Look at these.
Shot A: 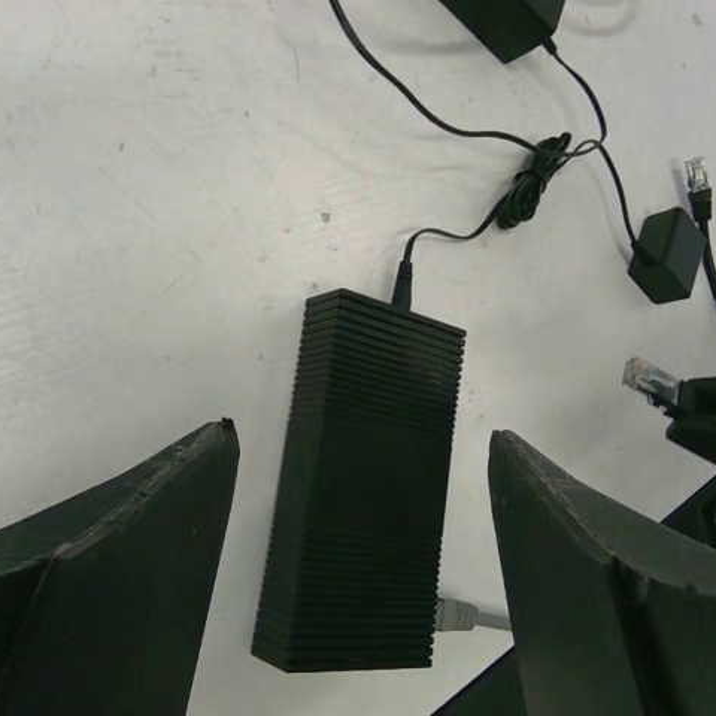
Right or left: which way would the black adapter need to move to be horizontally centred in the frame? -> left
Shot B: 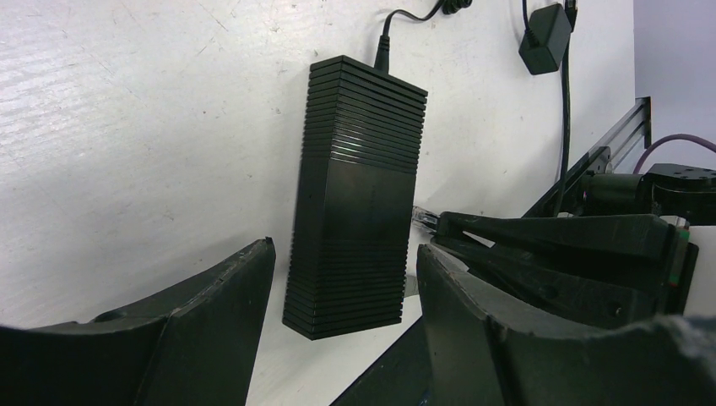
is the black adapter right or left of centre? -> right
